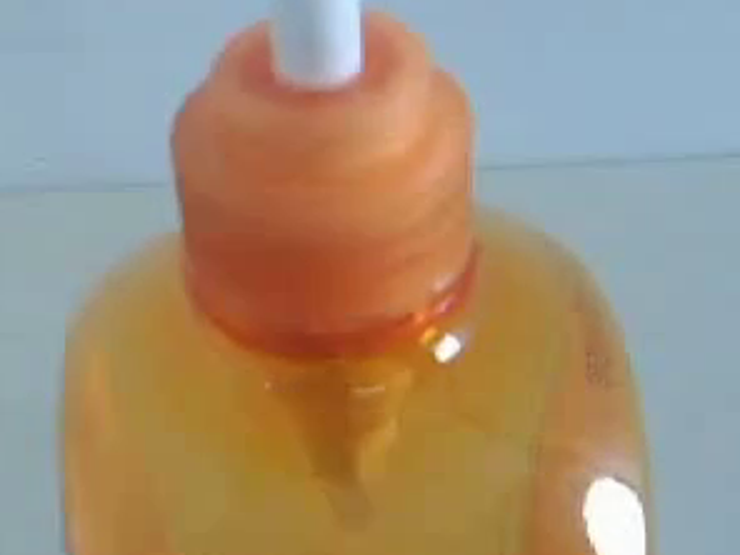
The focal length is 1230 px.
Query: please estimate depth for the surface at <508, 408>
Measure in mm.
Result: About 439 millimetres
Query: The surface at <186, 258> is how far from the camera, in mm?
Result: About 491 millimetres
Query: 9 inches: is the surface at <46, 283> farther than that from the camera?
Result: Yes
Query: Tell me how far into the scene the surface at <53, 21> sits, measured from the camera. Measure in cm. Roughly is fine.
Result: About 50 centimetres
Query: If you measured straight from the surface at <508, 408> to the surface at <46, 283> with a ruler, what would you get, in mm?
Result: About 201 millimetres
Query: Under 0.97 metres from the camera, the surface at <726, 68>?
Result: Yes
